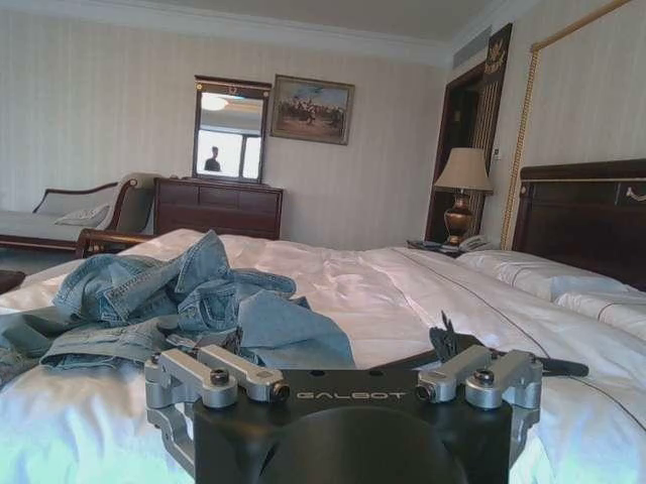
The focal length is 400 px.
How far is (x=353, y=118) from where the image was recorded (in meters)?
4.09

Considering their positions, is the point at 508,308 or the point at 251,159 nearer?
the point at 508,308

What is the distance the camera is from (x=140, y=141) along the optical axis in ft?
12.92

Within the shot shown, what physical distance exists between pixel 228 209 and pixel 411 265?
7.887ft

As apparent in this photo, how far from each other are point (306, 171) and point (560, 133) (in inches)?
95.20

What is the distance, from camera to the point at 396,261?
1.69 m

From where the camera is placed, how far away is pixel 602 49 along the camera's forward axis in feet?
6.57

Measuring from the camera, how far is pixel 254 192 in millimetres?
3641

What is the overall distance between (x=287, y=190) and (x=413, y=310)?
10.298 feet

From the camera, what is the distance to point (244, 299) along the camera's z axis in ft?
2.69

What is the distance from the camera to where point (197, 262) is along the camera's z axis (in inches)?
32.02

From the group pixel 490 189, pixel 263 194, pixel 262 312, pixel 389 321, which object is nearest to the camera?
pixel 262 312

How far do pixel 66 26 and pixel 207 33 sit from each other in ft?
4.32

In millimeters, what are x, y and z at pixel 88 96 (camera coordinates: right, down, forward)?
(-2246, -1446, 3830)

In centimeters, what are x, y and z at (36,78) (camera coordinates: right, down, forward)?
(-270.4, -159.7, 376.5)

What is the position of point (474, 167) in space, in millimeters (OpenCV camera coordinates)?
(1119, -544, 2809)

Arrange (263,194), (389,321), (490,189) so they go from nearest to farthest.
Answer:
1. (389,321)
2. (490,189)
3. (263,194)

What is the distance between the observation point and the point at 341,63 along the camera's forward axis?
4.00 meters

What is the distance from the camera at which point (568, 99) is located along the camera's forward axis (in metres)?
2.21

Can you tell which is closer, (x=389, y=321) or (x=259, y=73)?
(x=389, y=321)

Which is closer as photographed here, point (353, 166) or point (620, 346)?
point (620, 346)

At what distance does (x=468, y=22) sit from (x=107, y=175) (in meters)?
3.73

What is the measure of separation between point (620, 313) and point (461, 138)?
124.74 inches
